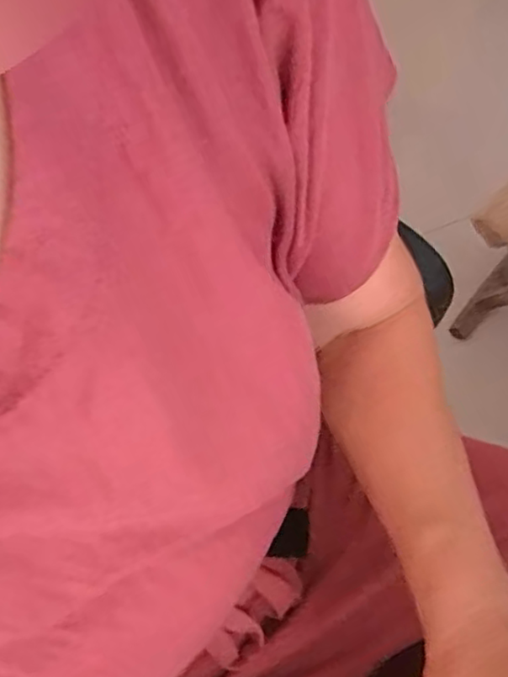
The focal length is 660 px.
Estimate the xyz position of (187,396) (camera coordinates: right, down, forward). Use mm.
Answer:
(-23, 22, 242)

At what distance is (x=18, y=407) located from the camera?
204 millimetres

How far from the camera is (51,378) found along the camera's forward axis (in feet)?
0.677

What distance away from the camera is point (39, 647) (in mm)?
250

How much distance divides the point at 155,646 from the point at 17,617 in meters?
0.086

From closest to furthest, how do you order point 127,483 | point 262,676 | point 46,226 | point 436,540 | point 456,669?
point 46,226, point 127,483, point 456,669, point 436,540, point 262,676

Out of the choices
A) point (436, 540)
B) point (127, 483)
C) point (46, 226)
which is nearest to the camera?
point (46, 226)

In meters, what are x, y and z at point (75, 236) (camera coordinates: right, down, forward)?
(-0.049, -0.027, 0.203)

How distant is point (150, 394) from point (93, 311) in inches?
1.43

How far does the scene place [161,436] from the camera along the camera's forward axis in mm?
239

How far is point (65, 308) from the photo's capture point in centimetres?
20.3

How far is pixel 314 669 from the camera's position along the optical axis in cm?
40.3

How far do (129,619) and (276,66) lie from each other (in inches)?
8.84

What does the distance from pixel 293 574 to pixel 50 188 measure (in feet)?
0.908

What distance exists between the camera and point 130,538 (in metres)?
0.257

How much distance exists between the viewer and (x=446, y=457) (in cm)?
33.6

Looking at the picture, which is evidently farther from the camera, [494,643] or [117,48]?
[494,643]

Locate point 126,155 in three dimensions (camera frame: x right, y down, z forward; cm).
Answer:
(-3.6, -5.1, 21.0)

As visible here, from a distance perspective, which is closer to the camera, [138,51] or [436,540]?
[138,51]

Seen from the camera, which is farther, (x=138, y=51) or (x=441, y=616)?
(x=441, y=616)

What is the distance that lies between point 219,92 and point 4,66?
6.4cm

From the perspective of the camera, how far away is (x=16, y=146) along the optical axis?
0.632 ft

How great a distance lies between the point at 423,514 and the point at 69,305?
207 mm
